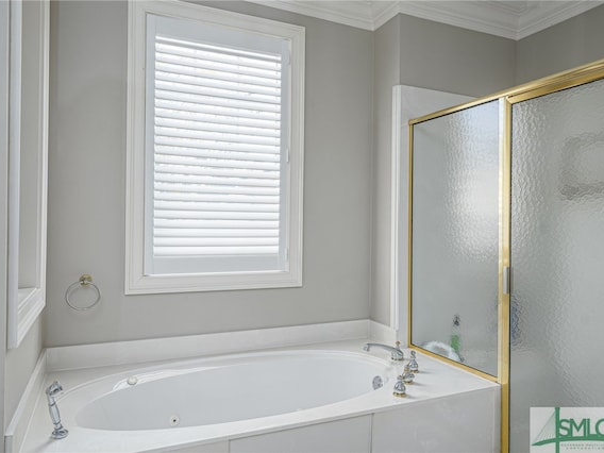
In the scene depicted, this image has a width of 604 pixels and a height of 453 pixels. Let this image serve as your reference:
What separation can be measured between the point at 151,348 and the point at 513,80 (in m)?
2.66

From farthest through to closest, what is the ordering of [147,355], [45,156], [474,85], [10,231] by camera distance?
[474,85], [147,355], [45,156], [10,231]

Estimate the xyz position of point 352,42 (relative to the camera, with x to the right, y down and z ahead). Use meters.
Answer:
(0.30, -1.09, 2.77)

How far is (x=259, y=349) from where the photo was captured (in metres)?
2.53

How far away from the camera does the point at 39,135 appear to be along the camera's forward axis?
69.5 inches

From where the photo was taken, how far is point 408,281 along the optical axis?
260 cm

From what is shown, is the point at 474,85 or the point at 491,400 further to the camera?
the point at 474,85

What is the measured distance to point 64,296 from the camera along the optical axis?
214cm

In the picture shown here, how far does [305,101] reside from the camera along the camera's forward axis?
2637 millimetres

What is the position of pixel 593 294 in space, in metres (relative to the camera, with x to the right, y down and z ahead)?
(1.04, 0.24, 1.67)

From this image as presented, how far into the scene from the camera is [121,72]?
2.22m

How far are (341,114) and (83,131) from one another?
4.57ft

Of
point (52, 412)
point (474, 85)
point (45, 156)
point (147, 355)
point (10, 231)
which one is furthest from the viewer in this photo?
point (474, 85)

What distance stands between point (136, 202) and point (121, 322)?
587 millimetres

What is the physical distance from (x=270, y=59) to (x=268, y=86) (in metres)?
0.16

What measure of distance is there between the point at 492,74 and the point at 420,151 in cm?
82

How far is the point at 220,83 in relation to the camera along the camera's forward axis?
243 centimetres

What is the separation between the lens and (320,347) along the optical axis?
2.60 meters

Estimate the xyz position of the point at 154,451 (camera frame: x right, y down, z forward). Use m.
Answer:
(-0.45, 0.69, 1.43)

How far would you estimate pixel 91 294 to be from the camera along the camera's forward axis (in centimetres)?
219

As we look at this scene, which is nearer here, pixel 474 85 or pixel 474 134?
pixel 474 134

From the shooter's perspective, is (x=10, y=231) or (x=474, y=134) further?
(x=474, y=134)

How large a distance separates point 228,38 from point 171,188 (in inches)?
33.5
